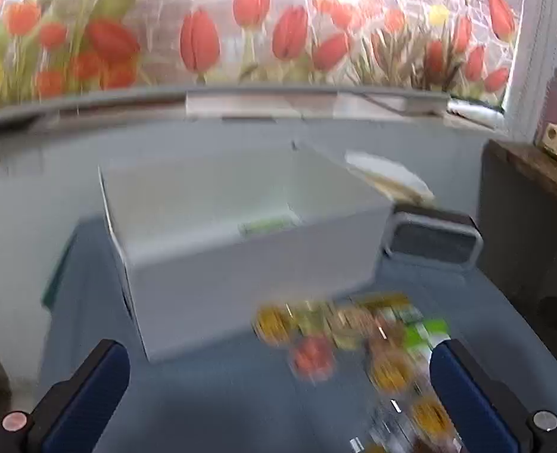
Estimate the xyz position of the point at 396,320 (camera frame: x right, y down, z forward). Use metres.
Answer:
(0.126, 0.101, 0.369)

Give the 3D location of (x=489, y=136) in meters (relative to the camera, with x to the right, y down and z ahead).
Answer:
(0.503, -0.219, 0.755)

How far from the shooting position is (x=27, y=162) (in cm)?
51.2

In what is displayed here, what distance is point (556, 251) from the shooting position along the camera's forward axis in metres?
1.149

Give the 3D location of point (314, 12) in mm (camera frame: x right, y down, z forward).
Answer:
(58, -345, 519)

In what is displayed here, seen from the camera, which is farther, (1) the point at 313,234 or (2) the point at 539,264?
(2) the point at 539,264

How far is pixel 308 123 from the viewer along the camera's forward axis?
62.6 cm

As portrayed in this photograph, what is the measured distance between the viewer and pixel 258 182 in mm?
535

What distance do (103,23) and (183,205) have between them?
0.296 meters

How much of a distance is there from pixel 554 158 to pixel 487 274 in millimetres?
475

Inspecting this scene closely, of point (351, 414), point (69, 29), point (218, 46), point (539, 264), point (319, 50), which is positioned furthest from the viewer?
point (539, 264)

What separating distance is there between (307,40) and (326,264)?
38.2 centimetres

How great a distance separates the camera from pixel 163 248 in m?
0.476

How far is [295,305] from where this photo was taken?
390 mm

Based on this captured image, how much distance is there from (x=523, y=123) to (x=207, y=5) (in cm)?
78.9

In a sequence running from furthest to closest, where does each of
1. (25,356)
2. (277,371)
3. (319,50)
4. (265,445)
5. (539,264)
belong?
(539,264), (25,356), (319,50), (277,371), (265,445)

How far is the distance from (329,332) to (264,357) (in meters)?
0.070

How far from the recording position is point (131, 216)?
457mm

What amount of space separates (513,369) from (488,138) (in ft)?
1.999

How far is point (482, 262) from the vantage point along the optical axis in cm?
100.3

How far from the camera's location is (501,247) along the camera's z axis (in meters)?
0.995

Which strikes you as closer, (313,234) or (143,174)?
(313,234)

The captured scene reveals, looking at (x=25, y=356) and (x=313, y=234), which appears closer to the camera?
(x=313, y=234)
